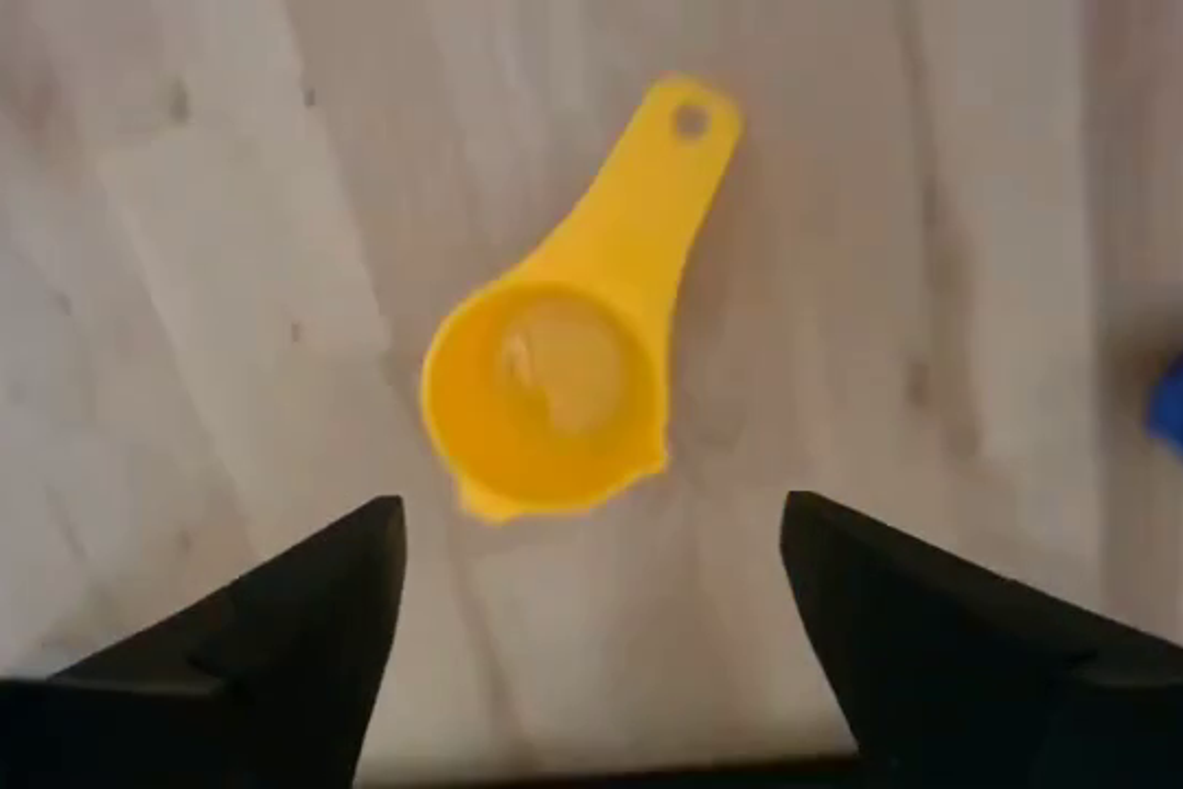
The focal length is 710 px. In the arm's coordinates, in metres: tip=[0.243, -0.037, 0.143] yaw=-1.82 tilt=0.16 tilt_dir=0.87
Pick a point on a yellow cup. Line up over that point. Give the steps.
Yellow cup: pixel (559, 384)
Spot straight below the gripper: (631, 356)
Offset right in the image ≈ -0.026 m
Offset up in the image ≈ -0.015 m
Image right, in the arm's axes = (cos(yaw), sin(yaw)) = (cos(-1.82), sin(-1.82)) = (-0.247, -0.969)
Image up, in the arm's axes = (-sin(yaw), cos(yaw)) = (0.969, -0.247)
Move = offset right × image right + offset up × image up = -0.026 × (-0.247, -0.969) + (-0.015) × (0.969, -0.247) = (-0.008, 0.029) m
Goal = tip + move = (0.243, -0.037) + (-0.008, 0.029) = (0.235, -0.008) m
Length of the move = √((-0.008)² + 0.029²) = 0.030 m
Lined up before the move (within 0.02 m)? 0.030 ≥ 0.02, so no
